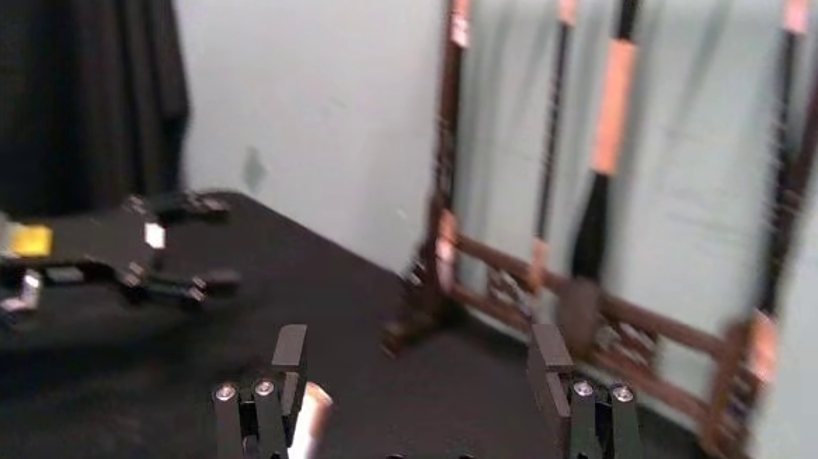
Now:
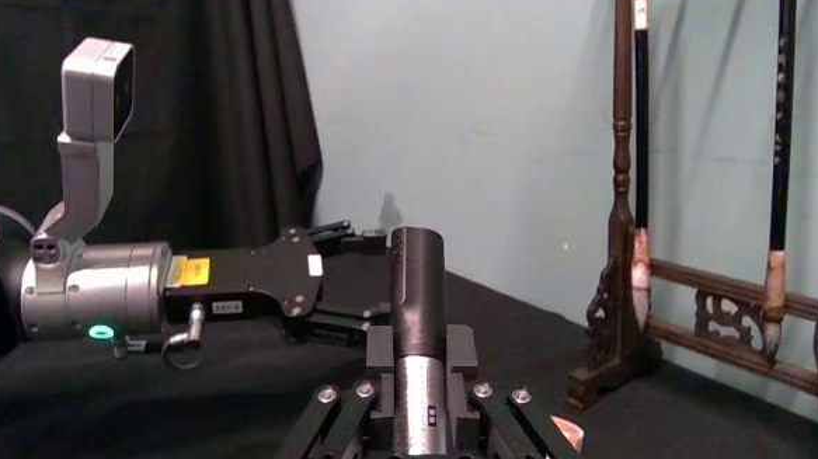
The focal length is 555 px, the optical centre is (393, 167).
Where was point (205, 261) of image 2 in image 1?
[43, 231]
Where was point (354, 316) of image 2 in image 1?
[187, 285]
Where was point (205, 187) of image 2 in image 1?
[63, 127]
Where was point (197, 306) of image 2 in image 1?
[31, 276]
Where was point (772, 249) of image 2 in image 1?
[534, 237]
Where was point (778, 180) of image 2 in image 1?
[542, 184]
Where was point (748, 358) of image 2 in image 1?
[517, 319]
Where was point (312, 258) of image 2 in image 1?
[153, 229]
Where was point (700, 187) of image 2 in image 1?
[506, 176]
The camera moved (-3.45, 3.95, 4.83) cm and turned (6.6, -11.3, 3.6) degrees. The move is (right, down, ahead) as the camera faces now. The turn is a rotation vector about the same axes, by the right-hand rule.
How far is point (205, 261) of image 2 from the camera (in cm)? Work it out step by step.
In image 1: (43, 231)
Lens distortion: small
Corrected for the turn = (43, 231) rotated by (-6.6, 11.3, -3.6) degrees = (181, 305)
Shift in y = 305 - 261 = 44 px
Pixels from centre = 305 - 167 = 138 px
Depth = (focal length * move down - pixels from centre * move ahead) / shift = (555 * 3.95 - 138 * 4.83) / 44 = (2192.25 - 666.54) / 44 = 1525.71 / 44 = 34.7 cm
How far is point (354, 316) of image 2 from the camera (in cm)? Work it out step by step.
In image 1: (187, 285)
Lens distortion: small
Corrected for the turn = (187, 285) rotated by (-6.6, 11.3, -3.6) degrees = (309, 355)
Shift in x = 309 - 354 = -45 px
Pixels from centre = 309 - 393 = -84 px
Depth = (focal length * move right - pixels from centre * move ahead) / shift = (555 * (-3.45) - (-84) * 4.83) / (-45) = (-1914.75 - (-405.72)) / (-45) = -1509.03 / (-45) = 33.5 cm
